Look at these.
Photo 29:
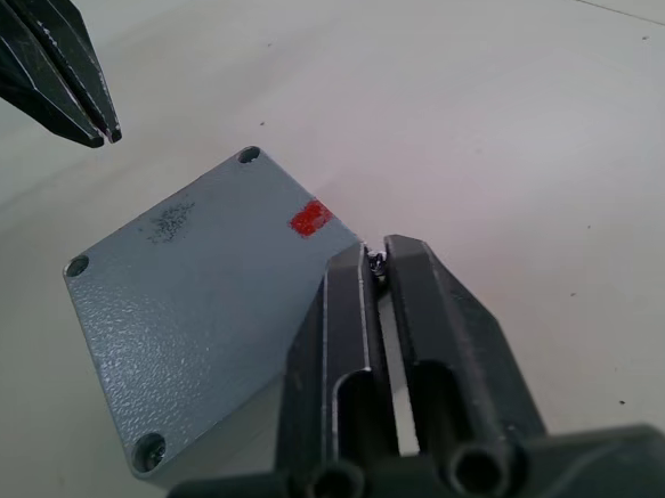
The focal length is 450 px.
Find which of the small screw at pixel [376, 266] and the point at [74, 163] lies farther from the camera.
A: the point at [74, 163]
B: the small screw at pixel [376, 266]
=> A
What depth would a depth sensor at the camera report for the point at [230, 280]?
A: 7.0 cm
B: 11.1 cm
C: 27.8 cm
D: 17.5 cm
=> B
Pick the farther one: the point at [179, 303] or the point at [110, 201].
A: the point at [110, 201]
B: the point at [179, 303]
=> A
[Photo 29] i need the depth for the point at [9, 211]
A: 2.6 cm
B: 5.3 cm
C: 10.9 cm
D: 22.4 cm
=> D
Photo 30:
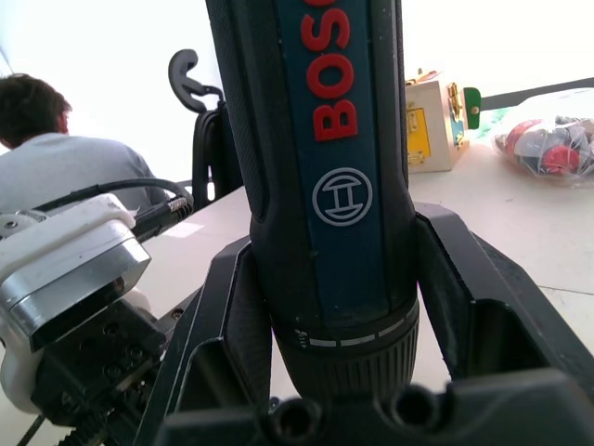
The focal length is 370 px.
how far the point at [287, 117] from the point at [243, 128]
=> 0.9 cm.
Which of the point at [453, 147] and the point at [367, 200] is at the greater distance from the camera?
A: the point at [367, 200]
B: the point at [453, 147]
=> B
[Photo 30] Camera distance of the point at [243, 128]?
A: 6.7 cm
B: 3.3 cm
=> A
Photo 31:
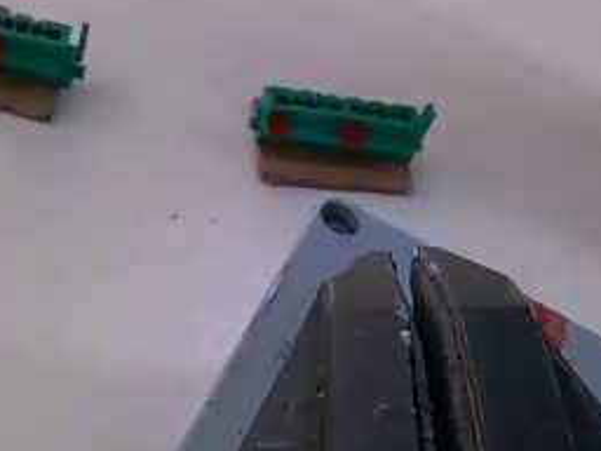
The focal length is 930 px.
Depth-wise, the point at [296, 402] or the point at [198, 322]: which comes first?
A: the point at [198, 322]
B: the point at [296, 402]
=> B
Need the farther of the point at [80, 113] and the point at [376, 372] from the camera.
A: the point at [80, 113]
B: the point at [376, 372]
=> A
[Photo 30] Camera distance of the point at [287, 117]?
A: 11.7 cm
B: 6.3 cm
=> B
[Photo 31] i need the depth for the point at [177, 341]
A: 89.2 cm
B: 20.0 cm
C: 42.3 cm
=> B
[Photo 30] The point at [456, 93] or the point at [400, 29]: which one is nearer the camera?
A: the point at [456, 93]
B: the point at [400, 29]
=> B
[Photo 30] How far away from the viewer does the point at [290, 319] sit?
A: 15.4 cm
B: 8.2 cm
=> B
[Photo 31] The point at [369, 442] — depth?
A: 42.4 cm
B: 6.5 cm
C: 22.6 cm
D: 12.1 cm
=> B
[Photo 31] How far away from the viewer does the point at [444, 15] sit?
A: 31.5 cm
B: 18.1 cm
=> A
